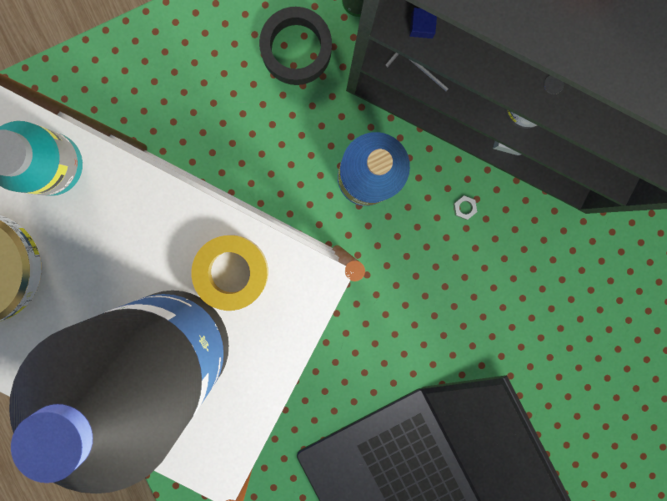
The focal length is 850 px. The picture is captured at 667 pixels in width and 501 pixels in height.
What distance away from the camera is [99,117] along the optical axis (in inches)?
51.79

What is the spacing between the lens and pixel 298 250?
0.670 metres

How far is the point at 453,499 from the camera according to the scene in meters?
1.328

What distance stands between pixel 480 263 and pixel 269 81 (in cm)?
43.2

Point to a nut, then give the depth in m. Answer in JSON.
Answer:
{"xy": [470, 202], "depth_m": 1.311}

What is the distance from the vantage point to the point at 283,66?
1271 mm

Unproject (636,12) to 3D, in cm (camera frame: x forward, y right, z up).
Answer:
(72.7, 25.8, 20.3)

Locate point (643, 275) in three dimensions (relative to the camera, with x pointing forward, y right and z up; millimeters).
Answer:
(1336, 485, -39)

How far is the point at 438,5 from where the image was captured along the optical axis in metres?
0.724

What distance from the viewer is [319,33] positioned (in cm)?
127.0

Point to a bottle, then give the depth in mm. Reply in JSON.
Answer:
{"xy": [115, 392], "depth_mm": 401}

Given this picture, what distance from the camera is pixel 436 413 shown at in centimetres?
131.5

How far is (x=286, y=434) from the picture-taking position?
133.3cm

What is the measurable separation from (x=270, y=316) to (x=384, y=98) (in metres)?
0.709

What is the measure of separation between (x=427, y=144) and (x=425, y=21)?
0.441 metres

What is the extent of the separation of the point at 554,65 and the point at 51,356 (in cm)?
49.6

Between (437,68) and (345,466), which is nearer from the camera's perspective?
(437,68)

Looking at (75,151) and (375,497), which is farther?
(375,497)

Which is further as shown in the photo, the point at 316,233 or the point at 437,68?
the point at 316,233
